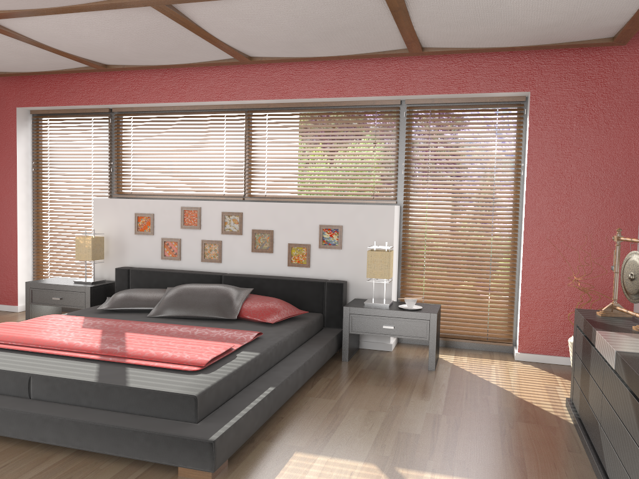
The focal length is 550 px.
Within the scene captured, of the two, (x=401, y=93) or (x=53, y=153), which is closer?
(x=401, y=93)

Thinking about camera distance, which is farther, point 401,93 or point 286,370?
point 401,93

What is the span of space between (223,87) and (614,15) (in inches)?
123

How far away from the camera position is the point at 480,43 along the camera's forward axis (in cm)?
390

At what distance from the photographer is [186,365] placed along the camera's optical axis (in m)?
2.89

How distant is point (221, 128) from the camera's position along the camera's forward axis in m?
5.18

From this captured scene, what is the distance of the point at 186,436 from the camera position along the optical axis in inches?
92.8

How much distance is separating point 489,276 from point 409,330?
3.20 ft

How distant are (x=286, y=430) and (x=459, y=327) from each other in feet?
7.40

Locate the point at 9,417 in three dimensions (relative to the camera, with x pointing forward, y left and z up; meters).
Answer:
(2.60, 1.46, -0.84)

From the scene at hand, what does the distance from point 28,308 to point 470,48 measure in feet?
14.4

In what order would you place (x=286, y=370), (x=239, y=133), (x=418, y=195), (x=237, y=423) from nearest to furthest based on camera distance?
(x=237, y=423) < (x=286, y=370) < (x=418, y=195) < (x=239, y=133)

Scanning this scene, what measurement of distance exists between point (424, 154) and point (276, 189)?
1.36m

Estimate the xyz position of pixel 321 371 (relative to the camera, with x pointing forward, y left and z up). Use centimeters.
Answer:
(396, -1, -94)

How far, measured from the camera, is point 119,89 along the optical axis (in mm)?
5275

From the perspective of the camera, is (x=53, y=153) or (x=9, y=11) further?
(x=53, y=153)

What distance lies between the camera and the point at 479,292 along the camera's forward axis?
462 centimetres

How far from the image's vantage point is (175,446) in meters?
2.36

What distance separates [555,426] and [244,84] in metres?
3.63

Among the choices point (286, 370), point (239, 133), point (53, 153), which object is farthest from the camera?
point (53, 153)

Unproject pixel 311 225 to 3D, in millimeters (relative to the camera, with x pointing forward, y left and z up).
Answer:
(4705, 72, 119)

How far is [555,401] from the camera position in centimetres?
345

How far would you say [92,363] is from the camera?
295 cm
